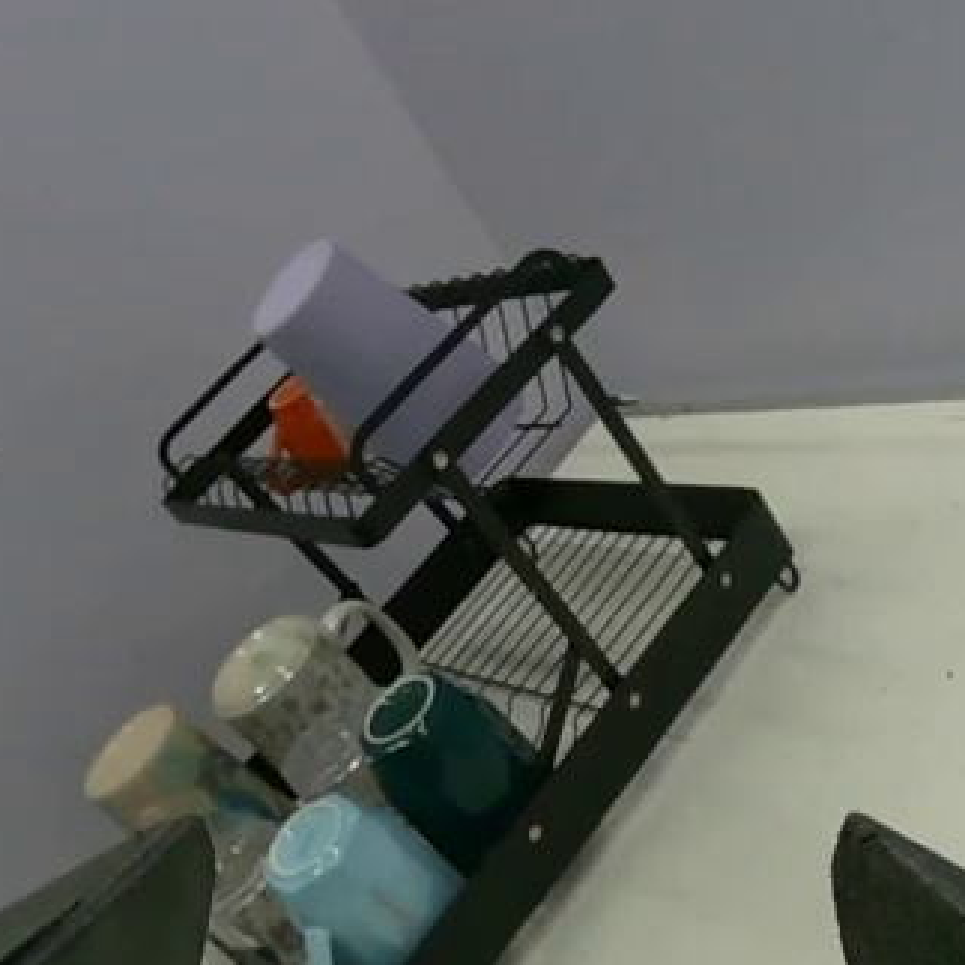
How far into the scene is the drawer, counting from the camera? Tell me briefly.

I can't spot any drawer.

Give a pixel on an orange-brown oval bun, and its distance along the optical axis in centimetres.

I don't see the orange-brown oval bun anywhere in the frame.

